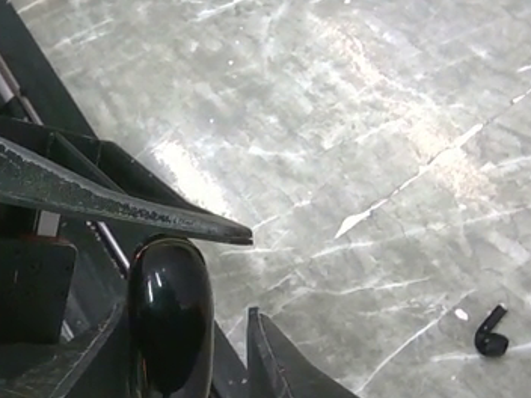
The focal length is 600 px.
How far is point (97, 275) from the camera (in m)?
0.458
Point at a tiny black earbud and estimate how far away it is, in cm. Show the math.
Position in the image: (491, 345)
Endpoints: (489, 315), (493, 357)
Size in pixels = sqrt((493 - 489)**2 + (357 - 315)**2) = 42 px
Physical size ~ 2.4 cm
Depth = focal length * physical size / size in pixels = 600 * 2.4 / 42 = 34.3 cm
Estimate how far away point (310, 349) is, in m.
0.390
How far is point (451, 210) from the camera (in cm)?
36.2
